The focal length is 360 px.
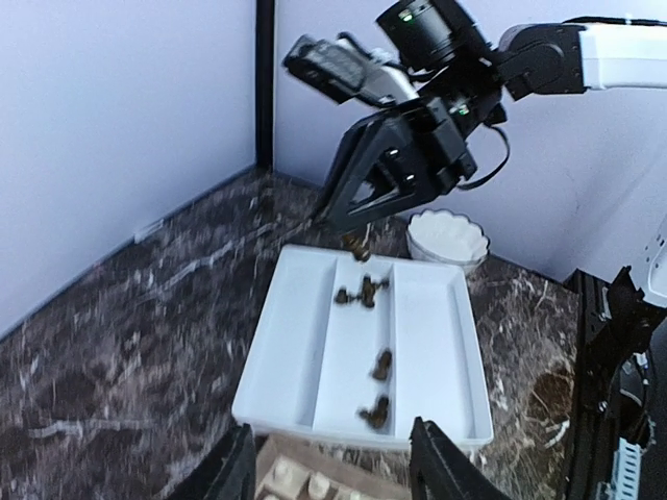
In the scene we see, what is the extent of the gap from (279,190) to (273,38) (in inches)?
13.06

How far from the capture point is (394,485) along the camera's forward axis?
10.84 inches

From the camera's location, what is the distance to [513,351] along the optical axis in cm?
42.8

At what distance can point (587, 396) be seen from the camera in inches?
14.01

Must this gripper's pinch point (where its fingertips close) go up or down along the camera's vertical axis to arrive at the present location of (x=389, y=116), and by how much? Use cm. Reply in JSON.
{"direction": "up", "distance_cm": 14.6}

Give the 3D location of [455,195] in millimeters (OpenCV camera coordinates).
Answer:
(251, -107, 648)

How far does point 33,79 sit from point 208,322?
1.344 ft

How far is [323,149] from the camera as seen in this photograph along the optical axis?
753 mm

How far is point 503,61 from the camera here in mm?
229

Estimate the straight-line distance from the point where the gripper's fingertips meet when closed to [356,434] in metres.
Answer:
0.248

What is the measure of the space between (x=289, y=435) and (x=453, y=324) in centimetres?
26.8

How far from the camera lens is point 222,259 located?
0.536 metres

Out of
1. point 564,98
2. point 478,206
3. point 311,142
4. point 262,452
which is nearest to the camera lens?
point 262,452

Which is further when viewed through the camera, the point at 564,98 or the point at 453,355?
the point at 564,98

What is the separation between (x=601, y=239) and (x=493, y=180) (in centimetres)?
23.9

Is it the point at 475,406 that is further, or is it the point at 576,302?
the point at 576,302

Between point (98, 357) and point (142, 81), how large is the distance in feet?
1.372

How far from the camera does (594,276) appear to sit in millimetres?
558

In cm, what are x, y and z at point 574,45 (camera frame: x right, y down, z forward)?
(19.6, -16.1, 19.9)

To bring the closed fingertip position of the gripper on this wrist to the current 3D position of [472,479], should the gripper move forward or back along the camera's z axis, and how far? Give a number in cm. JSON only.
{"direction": "back", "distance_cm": 3.3}

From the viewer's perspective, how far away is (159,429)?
0.321m

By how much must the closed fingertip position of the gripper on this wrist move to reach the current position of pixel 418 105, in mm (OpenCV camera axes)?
(61, -153, 132)

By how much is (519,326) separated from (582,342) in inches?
4.49

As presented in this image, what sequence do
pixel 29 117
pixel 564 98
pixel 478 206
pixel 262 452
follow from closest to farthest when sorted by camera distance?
pixel 262 452
pixel 29 117
pixel 564 98
pixel 478 206

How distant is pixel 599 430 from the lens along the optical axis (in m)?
0.322

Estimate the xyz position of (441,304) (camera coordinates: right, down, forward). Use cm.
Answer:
(16.6, 7.6, 48.6)

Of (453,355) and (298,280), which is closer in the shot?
(453,355)
